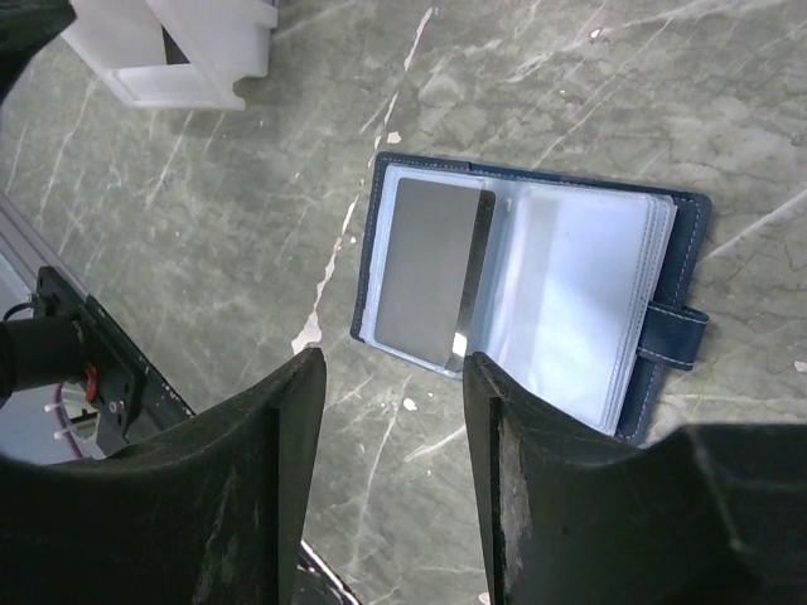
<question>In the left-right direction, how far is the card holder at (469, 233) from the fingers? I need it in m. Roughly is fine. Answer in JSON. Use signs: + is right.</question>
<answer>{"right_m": 0.03}</answer>
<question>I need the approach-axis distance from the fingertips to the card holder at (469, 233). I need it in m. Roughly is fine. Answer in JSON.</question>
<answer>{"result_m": 0.08}</answer>
